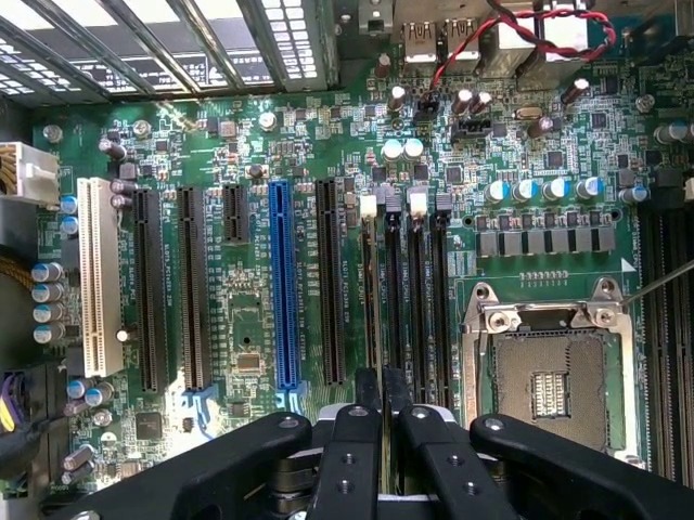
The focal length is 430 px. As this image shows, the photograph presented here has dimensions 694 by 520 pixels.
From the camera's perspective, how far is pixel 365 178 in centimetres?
19.4

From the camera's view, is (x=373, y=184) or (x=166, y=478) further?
(x=373, y=184)

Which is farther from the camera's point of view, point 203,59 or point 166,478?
point 203,59

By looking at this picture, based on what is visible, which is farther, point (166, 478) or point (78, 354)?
point (78, 354)

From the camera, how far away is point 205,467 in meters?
0.08

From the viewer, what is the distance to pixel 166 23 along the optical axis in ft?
0.64

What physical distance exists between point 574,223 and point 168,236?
0.607 ft

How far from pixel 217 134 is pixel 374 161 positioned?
7.4cm

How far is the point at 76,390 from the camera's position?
7.42 inches

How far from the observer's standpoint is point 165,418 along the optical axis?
196 mm

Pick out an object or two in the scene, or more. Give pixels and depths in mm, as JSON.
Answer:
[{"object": "empty CPU socket", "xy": [548, 374], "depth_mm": 190}, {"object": "motherboard", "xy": [251, 163], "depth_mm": 196}, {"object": "ram", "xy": [369, 314], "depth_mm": 192}]

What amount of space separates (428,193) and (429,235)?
0.02 metres

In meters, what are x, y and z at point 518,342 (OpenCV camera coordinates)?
(0.077, 0.035, 0.190)

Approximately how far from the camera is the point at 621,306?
0.616ft

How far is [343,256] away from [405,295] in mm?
33

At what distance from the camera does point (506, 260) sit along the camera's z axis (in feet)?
0.63

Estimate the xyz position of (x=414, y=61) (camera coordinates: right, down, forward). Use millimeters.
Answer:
(29, -86, 178)

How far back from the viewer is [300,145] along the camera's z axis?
195mm
